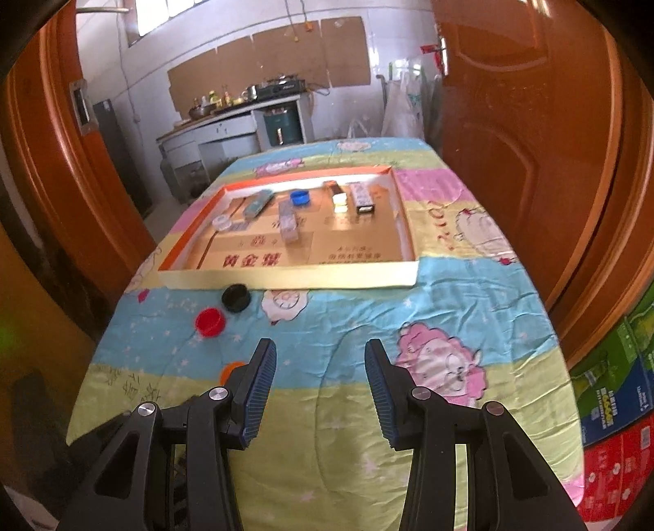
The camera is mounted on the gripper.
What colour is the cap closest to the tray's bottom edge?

It is black.

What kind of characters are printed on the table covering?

Cartoon

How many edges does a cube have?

A cube has twelve edges.

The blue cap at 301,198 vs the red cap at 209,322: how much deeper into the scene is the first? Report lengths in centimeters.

12.7 cm

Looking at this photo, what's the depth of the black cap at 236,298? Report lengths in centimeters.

24.5 cm

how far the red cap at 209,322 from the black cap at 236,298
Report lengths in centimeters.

3.7 cm

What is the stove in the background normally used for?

Cooking

